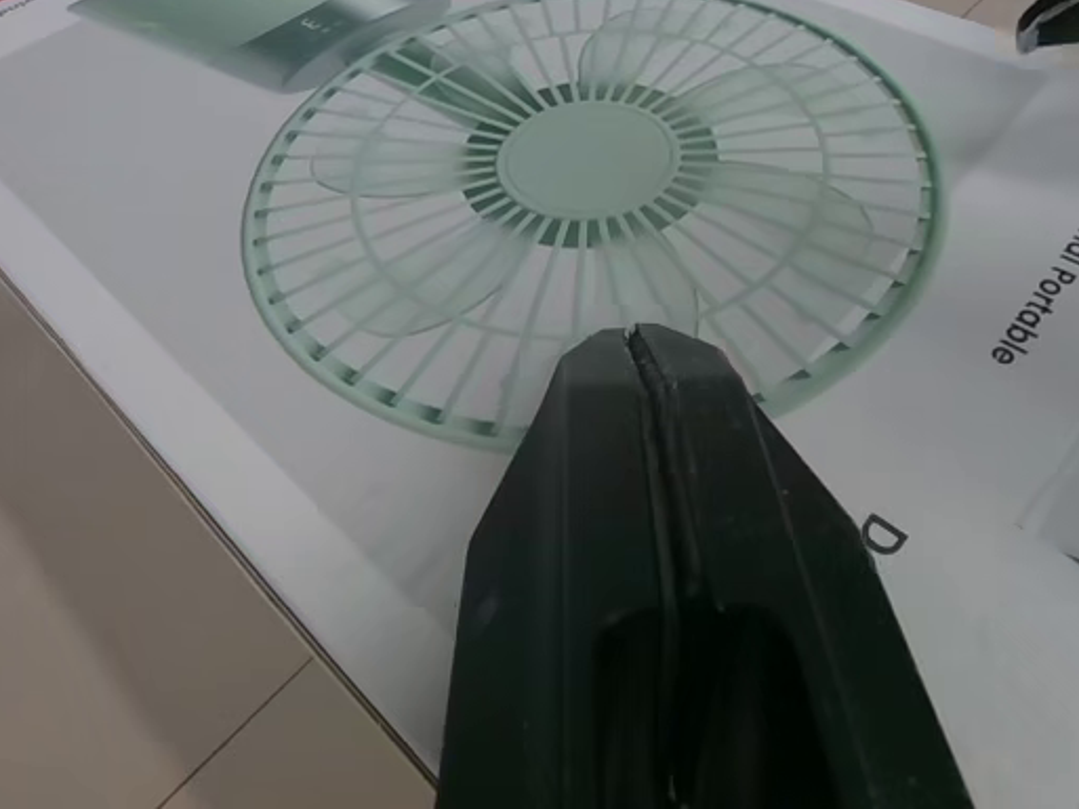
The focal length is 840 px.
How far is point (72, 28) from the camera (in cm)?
16.9
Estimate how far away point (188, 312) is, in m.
0.119
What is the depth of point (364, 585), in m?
0.090
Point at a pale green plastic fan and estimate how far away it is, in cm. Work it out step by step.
Location: (545, 169)
Endpoints: (247, 260), (930, 162)
Size in pixels = √((930 − 247)² + (260 − 162)²) = 690 px
Physical size ≈ 10.7 cm
Distance = focal length × physical size / size in pixels = 840 × 10.7 / 690 = 13.0 cm
